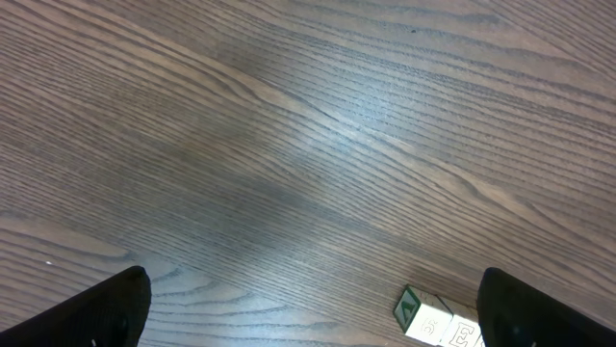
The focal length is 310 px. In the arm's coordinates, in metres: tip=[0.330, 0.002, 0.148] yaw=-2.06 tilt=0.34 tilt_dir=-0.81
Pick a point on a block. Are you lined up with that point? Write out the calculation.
Block: pixel (422, 313)
Where the gripper would land: (286, 189)
Offset right in the picture ~ 0.106 m
Offset up in the picture ~ -0.094 m
Picture right, in the arm's axes = (cos(yaw), sin(yaw)) = (cos(-2.06), sin(-2.06)) = (-0.470, -0.883)
Picture up, in the arm's axes = (-sin(yaw), cos(yaw)) = (0.883, -0.470)
Move = offset right * picture right + offset up * picture up = 0.106 * (-0.470, -0.883) + (-0.094) * (0.883, -0.470) = (-0.133, -0.049) m
Target = tip + move = (0.330, 0.002) + (-0.133, -0.049) = (0.197, -0.047) m
Length of the move = sqrt((-0.133)**2 + (-0.049)**2) = 0.142 m
Lined up (within 0.02 m)? 0.142 >= 0.02, so no
